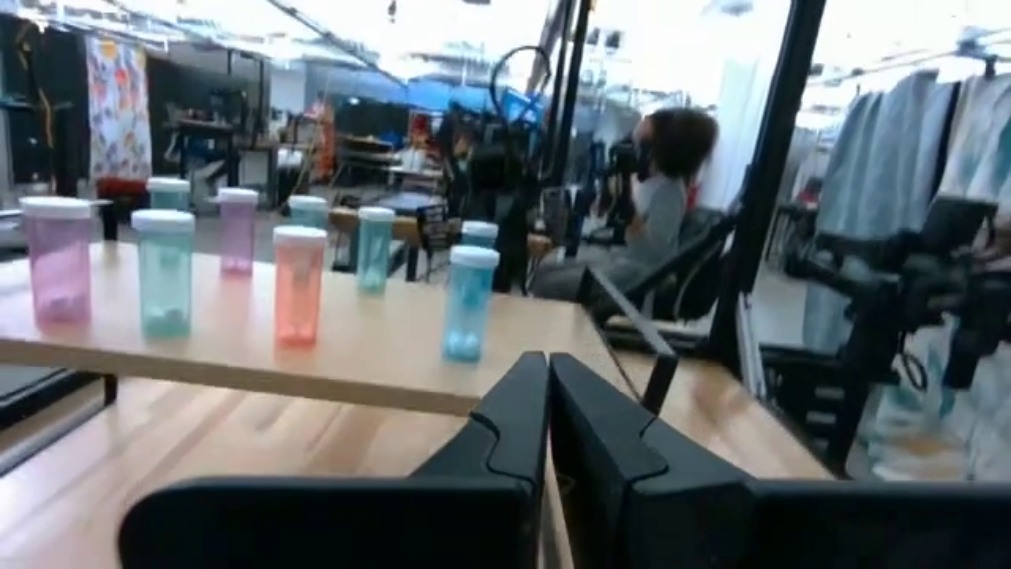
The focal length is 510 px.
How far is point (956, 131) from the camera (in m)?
2.288
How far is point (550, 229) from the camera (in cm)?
61.3
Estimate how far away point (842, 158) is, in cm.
289.0
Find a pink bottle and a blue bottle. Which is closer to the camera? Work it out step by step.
Pink bottle: pixel (57, 215), depth ~ 25.0 cm
Blue bottle: pixel (471, 260), depth ~ 27.8 cm
Depths: 25.0 < 27.8
Closer to the camera: pink bottle
